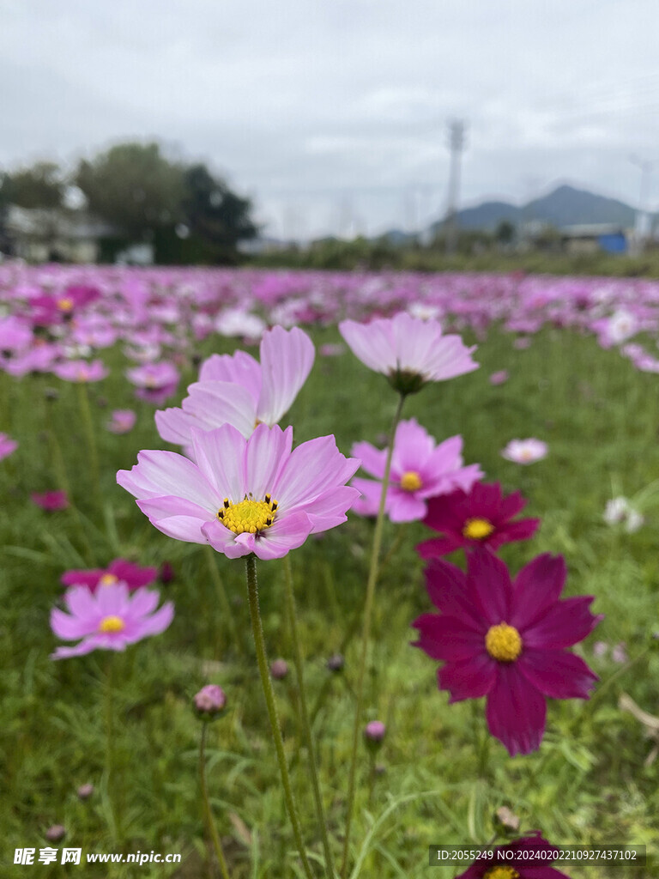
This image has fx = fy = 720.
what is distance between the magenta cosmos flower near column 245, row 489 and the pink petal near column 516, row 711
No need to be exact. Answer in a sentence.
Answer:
The Euclidean distance from the magenta cosmos flower near column 245, row 489 to the pink petal near column 516, row 711 measures 134 millimetres.
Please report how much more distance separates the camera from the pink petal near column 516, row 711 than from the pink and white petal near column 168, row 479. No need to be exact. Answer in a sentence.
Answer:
Along the optical axis, the pink petal near column 516, row 711 is offset behind the pink and white petal near column 168, row 479 by 47 millimetres.
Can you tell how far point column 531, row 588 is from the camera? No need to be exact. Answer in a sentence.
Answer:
Relative to the camera, point column 531, row 588 sits at a depth of 289 millimetres.
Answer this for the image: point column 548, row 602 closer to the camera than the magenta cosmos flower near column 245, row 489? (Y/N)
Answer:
N
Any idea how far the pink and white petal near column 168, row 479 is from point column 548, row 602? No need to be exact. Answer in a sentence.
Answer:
The distance from the pink and white petal near column 168, row 479 to point column 548, row 602 is 159 millimetres.
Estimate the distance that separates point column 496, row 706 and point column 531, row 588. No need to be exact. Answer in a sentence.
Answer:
As the crow flies, point column 496, row 706 to point column 531, row 588 is 48 millimetres.
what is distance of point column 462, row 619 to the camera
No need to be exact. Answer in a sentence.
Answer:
From where the picture was taken, point column 462, row 619 is about 284 millimetres away.
